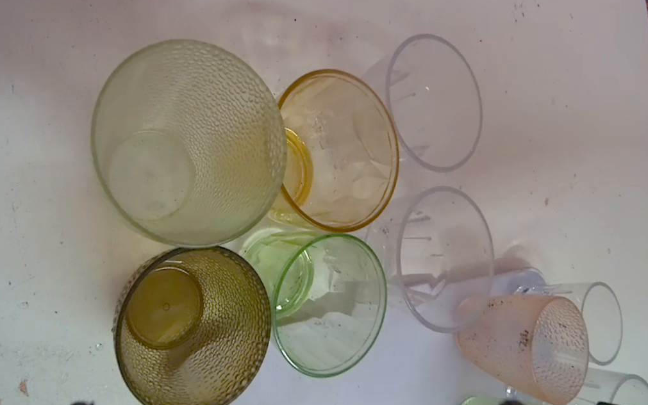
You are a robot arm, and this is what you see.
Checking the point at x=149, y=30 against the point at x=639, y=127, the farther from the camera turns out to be the point at x=639, y=127.
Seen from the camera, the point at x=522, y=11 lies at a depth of 485 mm.
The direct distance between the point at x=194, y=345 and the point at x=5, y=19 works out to 206 mm.
